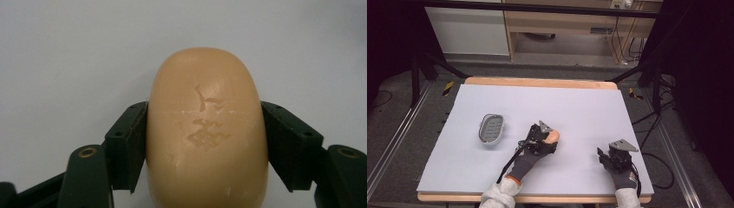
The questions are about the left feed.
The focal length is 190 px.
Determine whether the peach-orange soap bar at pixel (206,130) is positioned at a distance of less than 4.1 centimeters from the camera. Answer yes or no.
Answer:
no
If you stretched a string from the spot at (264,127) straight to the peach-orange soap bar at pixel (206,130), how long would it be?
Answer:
Somewhere around 3 centimeters.
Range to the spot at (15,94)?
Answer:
15 centimeters, roughly.
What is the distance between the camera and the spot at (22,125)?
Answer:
Estimated at 14 centimeters.
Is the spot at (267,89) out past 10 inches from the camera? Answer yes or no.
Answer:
no
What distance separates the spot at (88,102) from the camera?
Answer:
15 centimeters from the camera.
